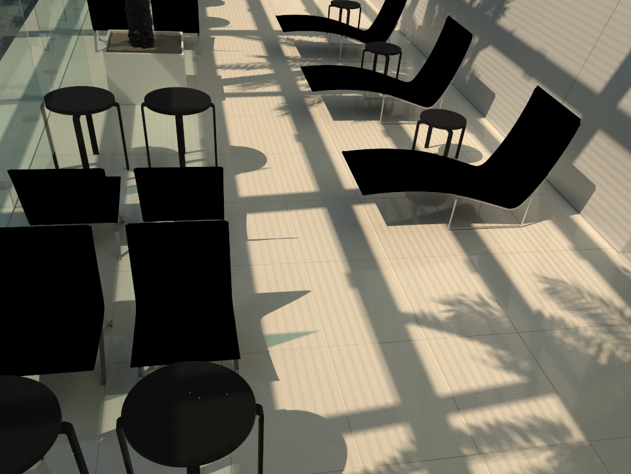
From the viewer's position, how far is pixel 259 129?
7751 millimetres

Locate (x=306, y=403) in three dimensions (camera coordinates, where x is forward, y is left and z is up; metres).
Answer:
(3.90, 0.07, -1.16)

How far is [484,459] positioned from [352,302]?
177 cm

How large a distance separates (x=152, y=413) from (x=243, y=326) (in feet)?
5.82

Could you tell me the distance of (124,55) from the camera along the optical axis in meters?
7.77

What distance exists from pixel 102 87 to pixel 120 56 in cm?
96

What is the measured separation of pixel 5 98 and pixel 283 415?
3698 millimetres

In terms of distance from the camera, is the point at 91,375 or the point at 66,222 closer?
the point at 91,375

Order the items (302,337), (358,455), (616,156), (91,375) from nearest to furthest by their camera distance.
1. (358,455)
2. (91,375)
3. (302,337)
4. (616,156)

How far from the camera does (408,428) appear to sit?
3.78 metres

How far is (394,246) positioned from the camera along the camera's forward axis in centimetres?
568

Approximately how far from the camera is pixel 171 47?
816 cm

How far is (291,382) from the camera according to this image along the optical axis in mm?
4061

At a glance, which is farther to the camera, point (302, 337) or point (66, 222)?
point (66, 222)

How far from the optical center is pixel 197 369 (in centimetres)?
308

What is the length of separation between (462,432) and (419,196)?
3.31m

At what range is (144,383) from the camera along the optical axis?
2.96m

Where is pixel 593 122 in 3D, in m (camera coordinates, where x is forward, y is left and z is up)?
(6.63, -3.08, 1.24)

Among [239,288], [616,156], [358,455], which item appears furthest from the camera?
[616,156]

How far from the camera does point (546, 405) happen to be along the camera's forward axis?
4.06 meters

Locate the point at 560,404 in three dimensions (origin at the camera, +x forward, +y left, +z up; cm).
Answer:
(407, -181, -122)

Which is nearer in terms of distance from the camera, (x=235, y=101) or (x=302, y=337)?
(x=302, y=337)

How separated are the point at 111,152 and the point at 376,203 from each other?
3.12 metres
